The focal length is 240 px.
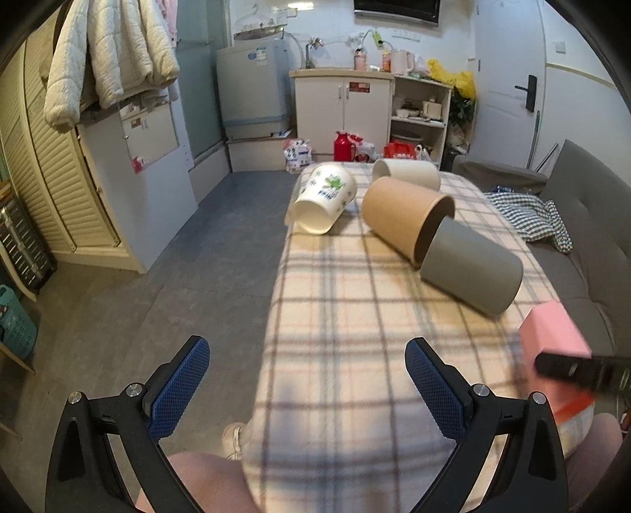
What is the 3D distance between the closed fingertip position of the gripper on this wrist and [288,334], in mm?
81

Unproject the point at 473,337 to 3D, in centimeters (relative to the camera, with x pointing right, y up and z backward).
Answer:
(16.2, -6.5, -18.9)

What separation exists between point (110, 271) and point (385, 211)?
4.721 ft

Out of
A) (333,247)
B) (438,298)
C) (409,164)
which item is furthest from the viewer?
(409,164)

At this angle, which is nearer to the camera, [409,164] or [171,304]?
[409,164]

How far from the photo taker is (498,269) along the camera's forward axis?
17.1 centimetres

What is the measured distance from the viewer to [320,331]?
0.208m

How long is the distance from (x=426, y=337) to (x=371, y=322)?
2.14 inches

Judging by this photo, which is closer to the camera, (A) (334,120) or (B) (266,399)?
(B) (266,399)

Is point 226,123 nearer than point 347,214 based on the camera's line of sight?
No

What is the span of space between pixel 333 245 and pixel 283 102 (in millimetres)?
1697

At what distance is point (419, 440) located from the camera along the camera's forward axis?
0.132 meters

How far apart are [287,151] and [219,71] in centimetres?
85.1

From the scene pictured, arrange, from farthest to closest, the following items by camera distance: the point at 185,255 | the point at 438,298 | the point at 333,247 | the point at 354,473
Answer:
the point at 185,255
the point at 333,247
the point at 438,298
the point at 354,473

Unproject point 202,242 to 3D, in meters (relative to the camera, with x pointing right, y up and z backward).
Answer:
(-0.536, 0.146, -1.170)

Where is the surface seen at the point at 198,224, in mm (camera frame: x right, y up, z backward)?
(-623, 265, -1297)

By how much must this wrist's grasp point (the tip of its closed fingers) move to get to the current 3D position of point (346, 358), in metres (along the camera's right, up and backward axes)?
(0.033, -0.037, -0.058)

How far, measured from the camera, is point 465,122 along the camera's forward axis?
144.8cm

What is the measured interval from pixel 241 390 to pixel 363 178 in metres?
0.646

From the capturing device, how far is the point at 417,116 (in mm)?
1527

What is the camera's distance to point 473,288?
0.189 m

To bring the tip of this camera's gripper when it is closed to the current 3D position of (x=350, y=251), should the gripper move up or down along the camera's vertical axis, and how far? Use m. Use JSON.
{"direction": "up", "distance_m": 0.057}

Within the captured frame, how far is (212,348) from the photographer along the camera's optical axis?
743 millimetres

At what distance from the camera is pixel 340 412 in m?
0.156

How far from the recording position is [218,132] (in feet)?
5.205

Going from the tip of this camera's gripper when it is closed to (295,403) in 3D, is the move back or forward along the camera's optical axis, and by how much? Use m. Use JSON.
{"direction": "forward", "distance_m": 0.032}

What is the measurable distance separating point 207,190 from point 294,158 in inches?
26.53
